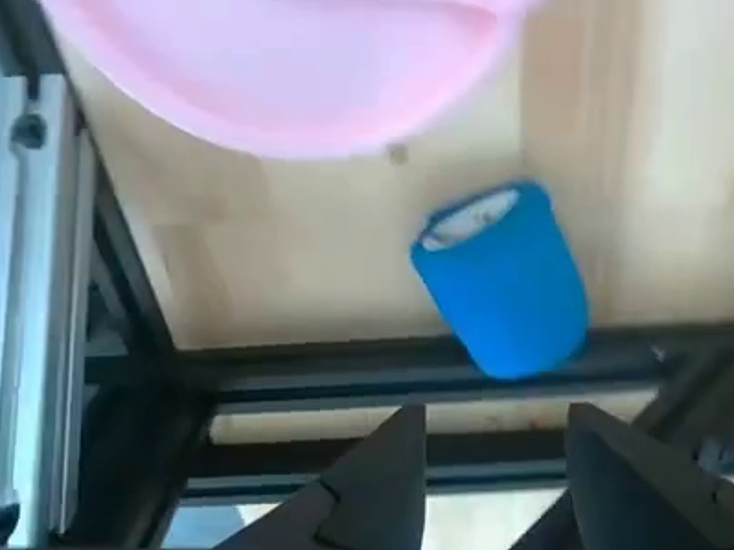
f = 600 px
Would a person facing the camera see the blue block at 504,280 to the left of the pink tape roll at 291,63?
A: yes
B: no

A

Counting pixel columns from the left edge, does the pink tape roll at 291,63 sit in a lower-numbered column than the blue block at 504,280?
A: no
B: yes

B

